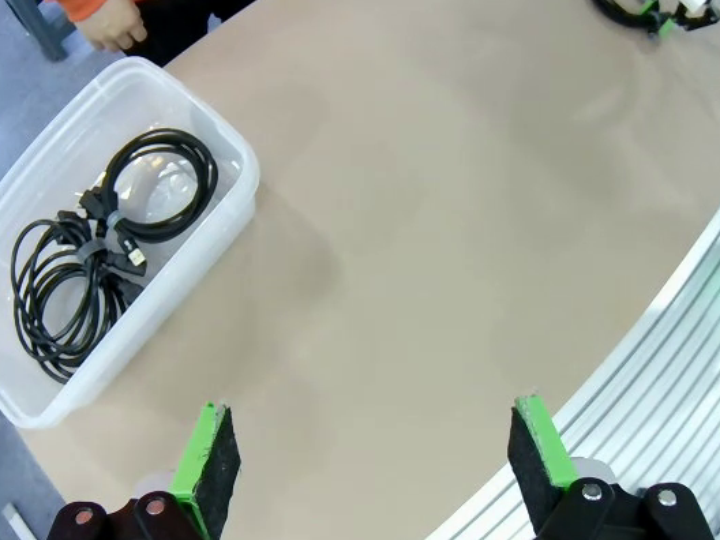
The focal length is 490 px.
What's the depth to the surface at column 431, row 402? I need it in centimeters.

roughly 47cm

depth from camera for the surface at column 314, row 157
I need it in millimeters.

roughly 521mm

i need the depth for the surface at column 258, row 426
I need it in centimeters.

roughly 46cm

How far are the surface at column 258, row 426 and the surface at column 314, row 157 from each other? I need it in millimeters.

roughly 284mm

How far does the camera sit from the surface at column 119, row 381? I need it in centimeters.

roughly 47cm

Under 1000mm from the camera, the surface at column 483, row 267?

yes

